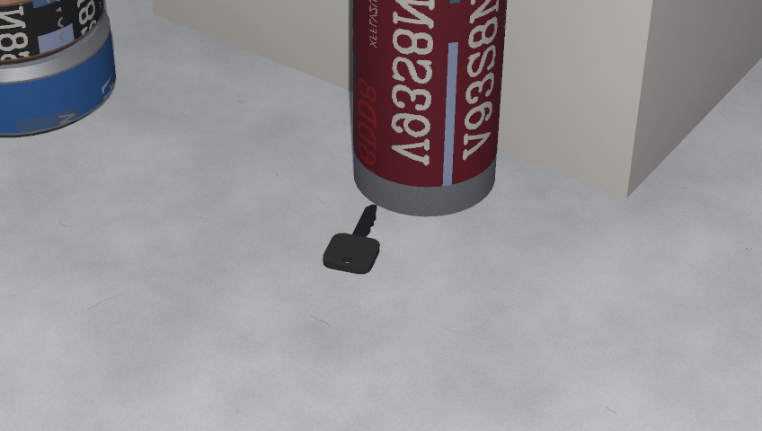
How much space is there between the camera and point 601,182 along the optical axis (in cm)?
64.1

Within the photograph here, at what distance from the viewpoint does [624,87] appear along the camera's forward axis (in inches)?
23.98

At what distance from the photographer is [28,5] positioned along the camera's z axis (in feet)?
2.076

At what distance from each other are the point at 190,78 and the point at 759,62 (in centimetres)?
26.6

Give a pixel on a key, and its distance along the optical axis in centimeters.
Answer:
(354, 247), 60.5 centimeters

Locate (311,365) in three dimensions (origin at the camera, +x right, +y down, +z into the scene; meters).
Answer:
(-0.025, 0.054, 0.555)

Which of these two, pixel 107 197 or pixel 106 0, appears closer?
pixel 107 197

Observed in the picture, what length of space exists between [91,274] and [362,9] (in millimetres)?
146

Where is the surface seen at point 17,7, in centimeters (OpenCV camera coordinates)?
(-14.9, -8.5, 63.1)

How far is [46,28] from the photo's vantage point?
64.3cm

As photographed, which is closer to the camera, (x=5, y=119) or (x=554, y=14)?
(x=554, y=14)

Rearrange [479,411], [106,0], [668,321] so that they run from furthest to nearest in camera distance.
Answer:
1. [106,0]
2. [668,321]
3. [479,411]

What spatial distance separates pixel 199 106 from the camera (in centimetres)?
69.0

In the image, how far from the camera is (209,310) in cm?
57.9

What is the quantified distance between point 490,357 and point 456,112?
10.0cm

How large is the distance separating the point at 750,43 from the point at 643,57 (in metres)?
0.128

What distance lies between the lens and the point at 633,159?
0.627 metres

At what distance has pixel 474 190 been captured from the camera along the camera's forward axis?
627 millimetres
